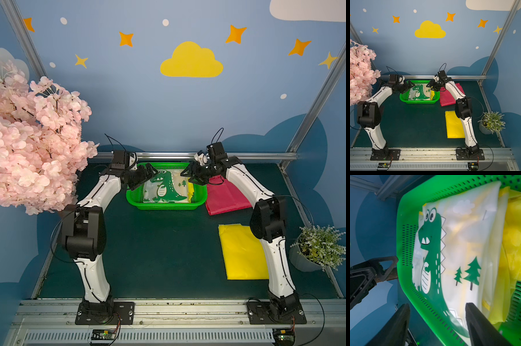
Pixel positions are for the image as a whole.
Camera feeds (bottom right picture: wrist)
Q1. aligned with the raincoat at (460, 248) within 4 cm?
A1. No.

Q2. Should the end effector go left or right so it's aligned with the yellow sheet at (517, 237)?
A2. Easy: right.

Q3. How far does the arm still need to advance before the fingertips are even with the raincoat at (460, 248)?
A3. Looks like 7.6 cm.

